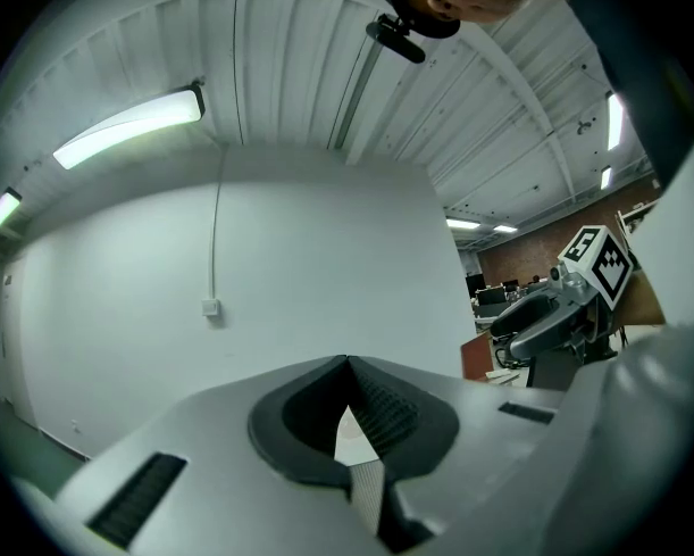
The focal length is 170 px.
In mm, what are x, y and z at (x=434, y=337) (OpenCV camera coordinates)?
(674, 461, 1209)

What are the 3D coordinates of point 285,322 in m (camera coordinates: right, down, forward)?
(-0.345, 0.251, 0.923)

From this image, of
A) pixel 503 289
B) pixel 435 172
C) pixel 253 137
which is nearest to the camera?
pixel 253 137

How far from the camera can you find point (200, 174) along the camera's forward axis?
0.907 meters

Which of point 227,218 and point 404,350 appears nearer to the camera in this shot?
point 227,218

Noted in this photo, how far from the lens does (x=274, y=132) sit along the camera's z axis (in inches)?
42.04

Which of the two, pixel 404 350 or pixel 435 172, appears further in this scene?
pixel 435 172

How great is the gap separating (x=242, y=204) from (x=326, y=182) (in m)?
0.635

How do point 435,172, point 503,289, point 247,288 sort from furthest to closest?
point 503,289, point 435,172, point 247,288

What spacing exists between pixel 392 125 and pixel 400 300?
4.954 ft

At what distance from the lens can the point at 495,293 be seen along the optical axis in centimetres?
261.9

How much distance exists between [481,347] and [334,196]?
6.180ft

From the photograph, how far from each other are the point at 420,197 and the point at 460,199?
1.580 m

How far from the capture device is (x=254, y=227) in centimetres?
97.4

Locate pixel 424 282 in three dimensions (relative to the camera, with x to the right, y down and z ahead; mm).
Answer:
(609, 38, 1284)

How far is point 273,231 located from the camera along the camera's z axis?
1.006 m

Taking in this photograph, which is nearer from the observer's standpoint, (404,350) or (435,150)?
(404,350)

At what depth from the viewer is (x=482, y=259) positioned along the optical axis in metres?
4.861

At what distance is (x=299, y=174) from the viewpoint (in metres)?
1.155

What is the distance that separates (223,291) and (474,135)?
2.612 metres

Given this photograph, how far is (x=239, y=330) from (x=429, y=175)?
248.6cm

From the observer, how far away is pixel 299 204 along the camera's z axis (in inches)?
43.37

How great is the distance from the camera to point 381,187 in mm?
1374
